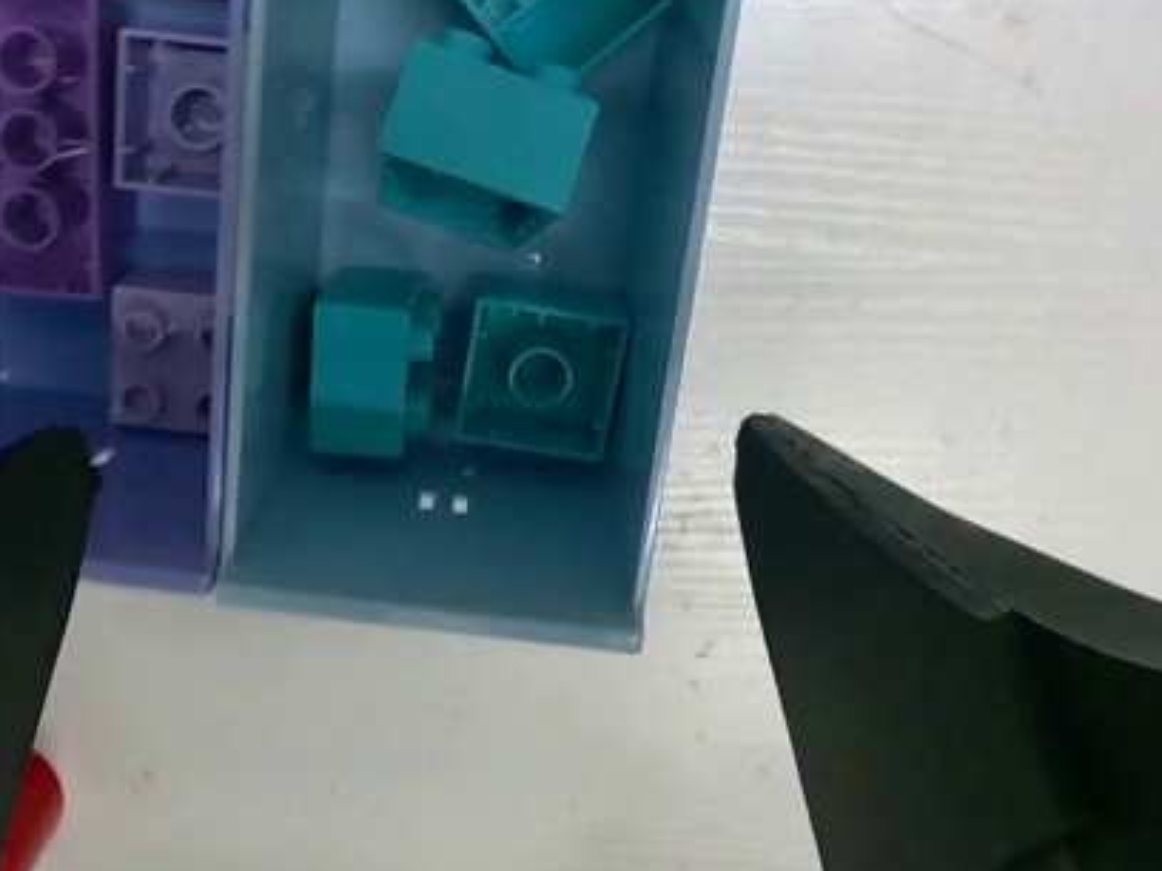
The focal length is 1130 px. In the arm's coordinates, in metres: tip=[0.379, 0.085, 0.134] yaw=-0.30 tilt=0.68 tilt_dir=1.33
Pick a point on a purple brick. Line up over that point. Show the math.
Purple brick: at (24, 38)
Spot straight below the gripper: (448, 313)
Gap right in the image: about -0.083 m
Gap up in the image: about 0.057 m
Image right, in the arm's axes = (cos(yaw), sin(yaw)) = (cos(-0.30), sin(-0.30)) = (0.955, -0.296)
Image up, in the arm's axes = (-sin(yaw), cos(yaw)) = (0.296, 0.955)
Move = gap right * image right + gap up * image up = -0.083 * (0.955, -0.296) + 0.057 * (0.296, 0.955) = (-0.062, 0.079) m
New position = tip + move = (0.379, 0.085) + (-0.062, 0.079) = (0.317, 0.164) m
Length of the move = sqrt((-0.062)^2 + 0.079^2) = 0.100 m
Lined up already (within 0.02 m)? 0.100 >= 0.02, so no
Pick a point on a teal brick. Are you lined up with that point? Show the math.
Teal brick: at (485, 143)
Spot straight below the gripper: (448, 313)
Gap right in the image: about 0.009 m
Gap up in the image: about 0.037 m
Image right, in the arm's axes = (cos(yaw), sin(yaw)) = (cos(-0.30), sin(-0.30)) = (0.955, -0.296)
Image up, in the arm's axes = (-sin(yaw), cos(yaw)) = (0.296, 0.955)
Move = gap right * image right + gap up * image up = 0.009 * (0.955, -0.296) + 0.037 * (0.296, 0.955) = (0.020, 0.033) m
New position = tip + move = (0.379, 0.085) + (0.020, 0.033) = (0.399, 0.118) m
Length of the move = sqrt(0.020^2 + 0.033^2) = 0.039 m
Lined up (within 0.02 m)? 0.039 >= 0.02, so no
